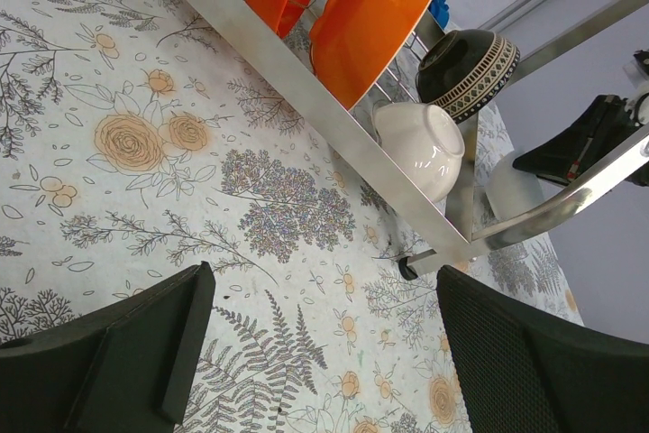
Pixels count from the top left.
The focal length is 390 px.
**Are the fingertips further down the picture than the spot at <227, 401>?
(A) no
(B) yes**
A

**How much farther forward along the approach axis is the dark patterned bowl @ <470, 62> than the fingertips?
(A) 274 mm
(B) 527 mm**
A

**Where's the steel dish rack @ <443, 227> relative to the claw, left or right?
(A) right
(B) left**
A

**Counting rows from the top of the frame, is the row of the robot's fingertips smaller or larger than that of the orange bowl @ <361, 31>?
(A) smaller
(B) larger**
B

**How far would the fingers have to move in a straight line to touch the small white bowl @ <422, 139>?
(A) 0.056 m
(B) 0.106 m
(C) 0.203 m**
C

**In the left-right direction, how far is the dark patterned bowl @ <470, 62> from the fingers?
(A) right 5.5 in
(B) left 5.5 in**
A

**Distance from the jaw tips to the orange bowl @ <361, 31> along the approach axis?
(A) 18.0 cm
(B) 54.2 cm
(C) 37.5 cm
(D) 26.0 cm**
A

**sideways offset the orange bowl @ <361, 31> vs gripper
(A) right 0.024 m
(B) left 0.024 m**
A

